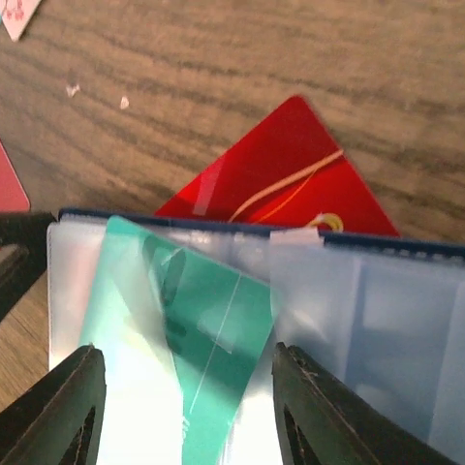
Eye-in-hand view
**If some code reports x(the red card at 285,174) > x(the teal VIP card at 179,324) for this photo, which way across the image, left or right, does its x-axis run?**
right

**Someone behind the camera is looking at the red card at 285,174. Which way should they turn their head to see the teal VIP card at 179,324, left or right?**
left

